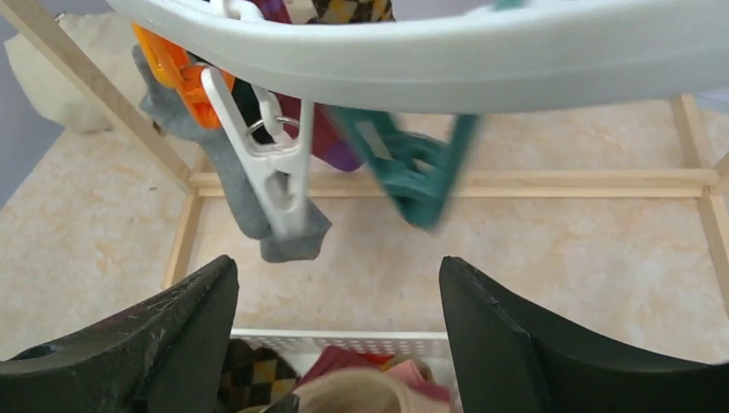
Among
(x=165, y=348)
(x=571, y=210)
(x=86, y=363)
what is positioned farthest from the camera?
(x=571, y=210)

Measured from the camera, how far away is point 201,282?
115 millimetres

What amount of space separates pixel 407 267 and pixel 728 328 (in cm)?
31.3

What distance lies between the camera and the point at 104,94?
414 millimetres

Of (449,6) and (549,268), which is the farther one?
(449,6)

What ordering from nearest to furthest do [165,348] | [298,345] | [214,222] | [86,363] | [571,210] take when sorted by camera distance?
[86,363] → [165,348] → [298,345] → [571,210] → [214,222]

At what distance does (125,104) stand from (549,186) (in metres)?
0.459

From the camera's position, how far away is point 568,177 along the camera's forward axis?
51.1 cm

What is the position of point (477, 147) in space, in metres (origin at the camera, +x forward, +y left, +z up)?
(0.572, -0.140, 0.073)

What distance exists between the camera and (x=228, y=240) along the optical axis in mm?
564

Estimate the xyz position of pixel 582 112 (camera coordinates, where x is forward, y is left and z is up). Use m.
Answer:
(0.571, -0.270, 0.116)

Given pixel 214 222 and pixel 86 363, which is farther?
pixel 214 222

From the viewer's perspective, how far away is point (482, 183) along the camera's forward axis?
1.732ft

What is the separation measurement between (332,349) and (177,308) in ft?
1.173

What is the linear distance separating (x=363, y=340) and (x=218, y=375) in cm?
29.7

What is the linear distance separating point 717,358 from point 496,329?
1.531ft

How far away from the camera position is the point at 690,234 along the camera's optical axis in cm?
48.7

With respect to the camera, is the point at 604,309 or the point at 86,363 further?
the point at 604,309

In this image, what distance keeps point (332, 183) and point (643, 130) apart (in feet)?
1.239

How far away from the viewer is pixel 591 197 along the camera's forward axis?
52.1 centimetres

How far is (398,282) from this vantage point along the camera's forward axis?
0.511 m

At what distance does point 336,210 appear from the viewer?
0.561 meters

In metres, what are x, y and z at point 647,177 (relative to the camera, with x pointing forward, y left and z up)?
(0.504, -0.309, 0.032)
